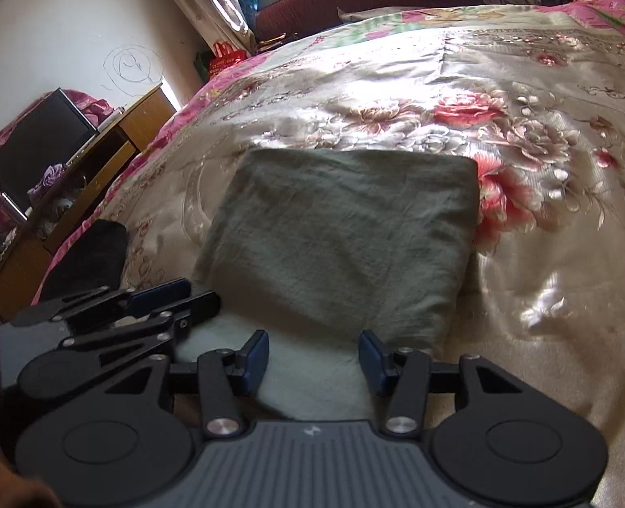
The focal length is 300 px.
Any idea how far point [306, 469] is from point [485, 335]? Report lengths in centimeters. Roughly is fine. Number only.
14
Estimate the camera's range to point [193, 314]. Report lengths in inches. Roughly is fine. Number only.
7
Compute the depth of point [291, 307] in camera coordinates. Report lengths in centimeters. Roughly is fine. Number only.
18
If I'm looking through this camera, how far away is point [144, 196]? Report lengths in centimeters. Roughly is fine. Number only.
52
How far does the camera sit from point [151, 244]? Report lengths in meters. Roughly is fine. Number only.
0.38
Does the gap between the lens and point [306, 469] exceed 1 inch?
Yes.
